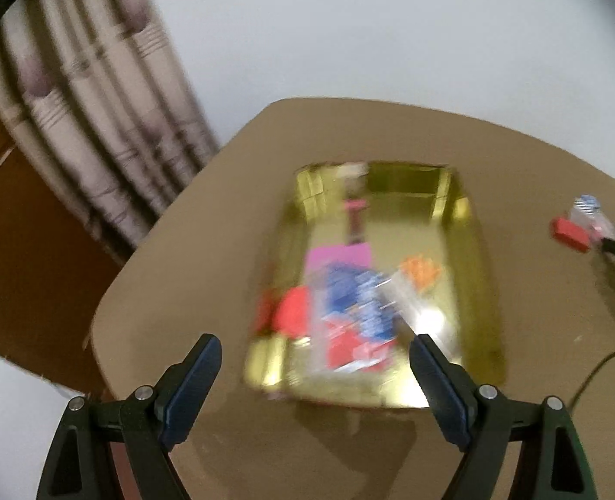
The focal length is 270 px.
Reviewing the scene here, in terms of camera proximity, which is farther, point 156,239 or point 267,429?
point 156,239

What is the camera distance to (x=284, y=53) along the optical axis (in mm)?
445

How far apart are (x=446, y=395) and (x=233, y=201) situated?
338 millimetres

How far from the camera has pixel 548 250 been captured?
0.211 meters

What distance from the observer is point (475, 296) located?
0.642ft

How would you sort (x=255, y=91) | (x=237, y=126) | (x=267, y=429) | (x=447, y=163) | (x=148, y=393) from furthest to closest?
1. (x=237, y=126)
2. (x=255, y=91)
3. (x=447, y=163)
4. (x=267, y=429)
5. (x=148, y=393)

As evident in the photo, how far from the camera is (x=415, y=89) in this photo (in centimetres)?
40.8

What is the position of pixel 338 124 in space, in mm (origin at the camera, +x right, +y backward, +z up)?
(51, -426, 216)

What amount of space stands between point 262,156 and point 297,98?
9.44 inches

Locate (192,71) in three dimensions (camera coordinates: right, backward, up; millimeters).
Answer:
(-304, -543, 473)

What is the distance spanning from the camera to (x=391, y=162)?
263mm

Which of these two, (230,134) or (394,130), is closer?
(394,130)

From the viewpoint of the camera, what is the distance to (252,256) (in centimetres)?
28.8

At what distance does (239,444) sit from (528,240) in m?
0.355

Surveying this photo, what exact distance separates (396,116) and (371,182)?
0.228 meters

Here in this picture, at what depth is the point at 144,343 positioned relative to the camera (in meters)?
0.249

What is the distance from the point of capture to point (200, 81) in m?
0.567

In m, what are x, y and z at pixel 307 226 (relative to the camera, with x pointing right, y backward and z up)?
(-0.001, -0.291, 0.026)

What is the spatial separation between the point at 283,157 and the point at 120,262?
572mm

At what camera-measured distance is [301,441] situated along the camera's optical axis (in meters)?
0.169

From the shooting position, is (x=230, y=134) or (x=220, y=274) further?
(x=230, y=134)

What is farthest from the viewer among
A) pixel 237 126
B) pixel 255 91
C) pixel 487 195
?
pixel 237 126

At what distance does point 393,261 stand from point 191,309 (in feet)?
0.694
